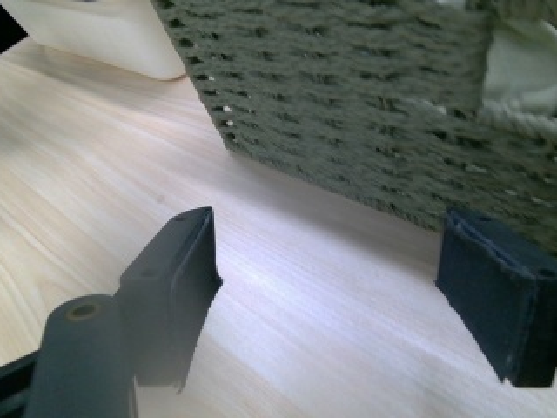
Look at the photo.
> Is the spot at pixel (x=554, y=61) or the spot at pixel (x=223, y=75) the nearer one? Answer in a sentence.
Checking the spot at pixel (x=554, y=61) against the spot at pixel (x=223, y=75), the one with less depth is the spot at pixel (x=554, y=61).
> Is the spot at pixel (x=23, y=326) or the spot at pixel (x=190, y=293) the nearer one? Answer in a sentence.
Checking the spot at pixel (x=23, y=326) against the spot at pixel (x=190, y=293), the one with less depth is the spot at pixel (x=190, y=293).
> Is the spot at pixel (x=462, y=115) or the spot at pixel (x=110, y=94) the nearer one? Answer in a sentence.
Checking the spot at pixel (x=462, y=115) against the spot at pixel (x=110, y=94), the one with less depth is the spot at pixel (x=462, y=115).
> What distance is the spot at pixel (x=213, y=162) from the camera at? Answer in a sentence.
The spot at pixel (x=213, y=162) is at a depth of 9.6 inches.
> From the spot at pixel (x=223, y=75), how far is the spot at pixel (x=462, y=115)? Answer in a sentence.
The real-world distance between the spot at pixel (x=223, y=75) and the spot at pixel (x=462, y=115) is approximately 4.5 inches.
